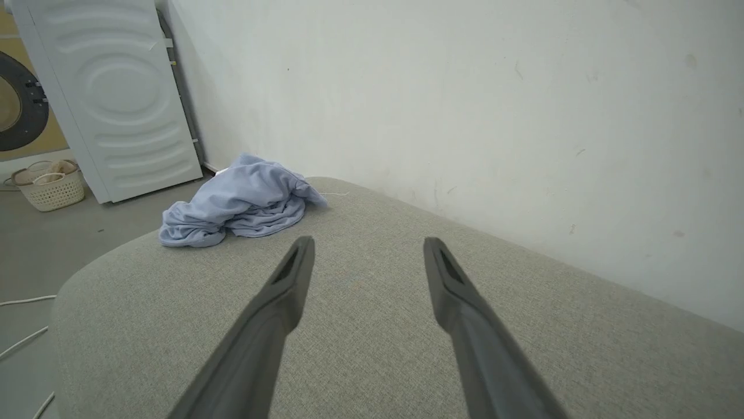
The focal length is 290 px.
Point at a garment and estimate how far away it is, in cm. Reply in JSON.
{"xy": [238, 204], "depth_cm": 39.3}
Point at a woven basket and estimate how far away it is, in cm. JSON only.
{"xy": [52, 185], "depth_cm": 123.3}
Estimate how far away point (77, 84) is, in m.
1.099
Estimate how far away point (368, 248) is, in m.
0.382
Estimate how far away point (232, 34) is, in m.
0.957
